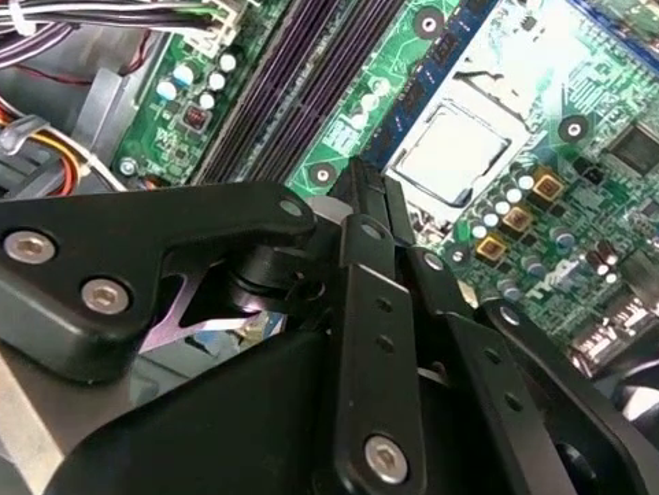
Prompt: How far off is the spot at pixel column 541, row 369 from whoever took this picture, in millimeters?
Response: 112 millimeters.

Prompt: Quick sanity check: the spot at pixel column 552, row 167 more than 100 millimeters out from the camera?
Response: Yes.

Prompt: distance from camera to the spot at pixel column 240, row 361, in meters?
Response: 0.080 meters.

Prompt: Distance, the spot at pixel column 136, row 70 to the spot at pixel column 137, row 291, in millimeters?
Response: 176 millimeters.

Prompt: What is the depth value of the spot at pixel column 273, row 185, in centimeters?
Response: 12.1 centimeters.

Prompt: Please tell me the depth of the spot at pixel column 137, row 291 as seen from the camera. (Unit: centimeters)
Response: 7.7 centimeters.

